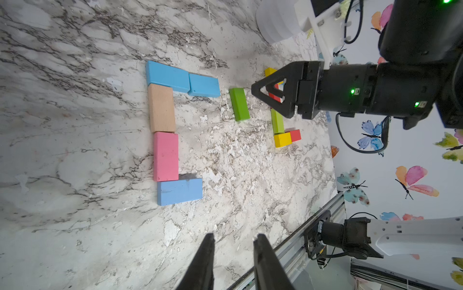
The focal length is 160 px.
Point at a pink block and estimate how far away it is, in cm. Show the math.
Position in the image: (164, 140)
Endpoints: (166, 132), (166, 180)
Apparent span = 180 - 132 = 48 px
Real span ≈ 5.9 cm
Distance from the camera = focal length × real span / apparent span = 160 × 5.9 / 48 = 19.7 cm
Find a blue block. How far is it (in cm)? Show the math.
Position in the image: (163, 75)
Endpoints: (166, 86), (170, 66)
Apparent span = √((170 - 166)² + (86 - 66)²) = 20 px
Real span ≈ 2.9 cm
Distance from the camera = focal length × real span / apparent span = 160 × 2.9 / 20 = 23.2 cm
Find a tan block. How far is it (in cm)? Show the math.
Position in the image: (160, 93)
Endpoints: (159, 85), (163, 131)
Apparent span = √((163 - 159)² + (131 - 85)²) = 46 px
Real span ≈ 6.0 cm
Distance from the camera = focal length × real span / apparent span = 160 × 6.0 / 46 = 20.9 cm
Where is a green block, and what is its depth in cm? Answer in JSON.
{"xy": [237, 92], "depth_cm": 32.2}
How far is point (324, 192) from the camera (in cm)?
59.7
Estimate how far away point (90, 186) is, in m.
0.17
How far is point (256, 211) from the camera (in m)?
0.34
